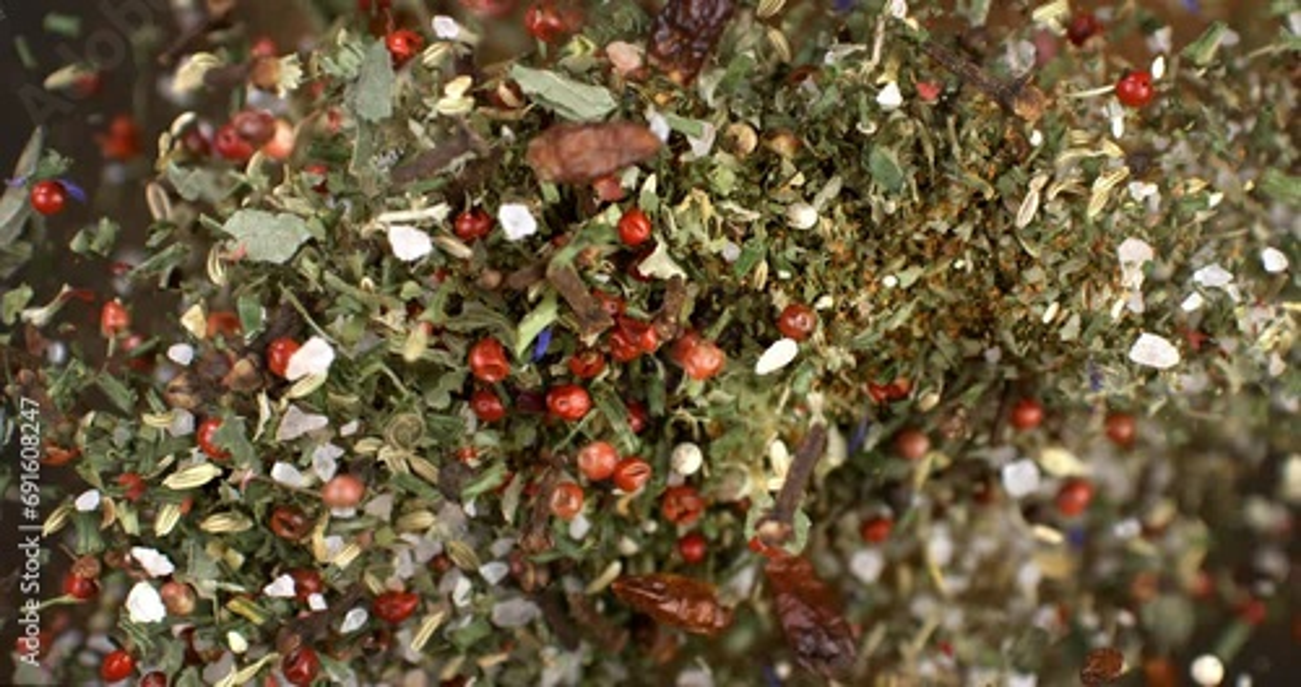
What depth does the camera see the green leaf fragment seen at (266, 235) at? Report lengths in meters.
0.255 m or so.
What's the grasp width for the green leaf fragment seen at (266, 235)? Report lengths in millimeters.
6 mm or so.
